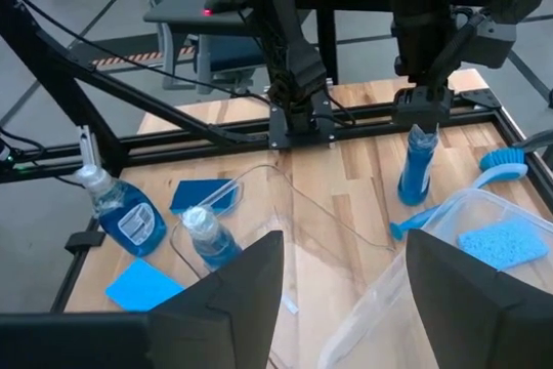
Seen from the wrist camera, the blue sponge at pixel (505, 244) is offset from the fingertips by 249 millimetres to the right.
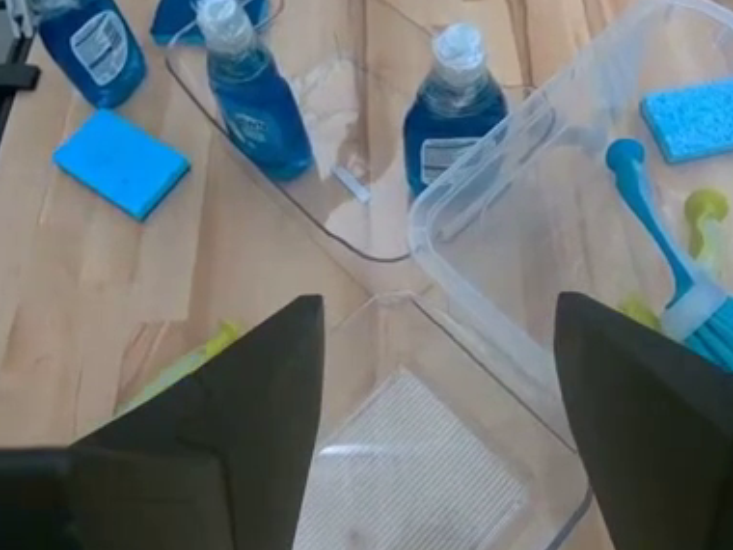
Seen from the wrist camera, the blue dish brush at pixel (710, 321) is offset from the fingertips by 137 millimetres to the right.
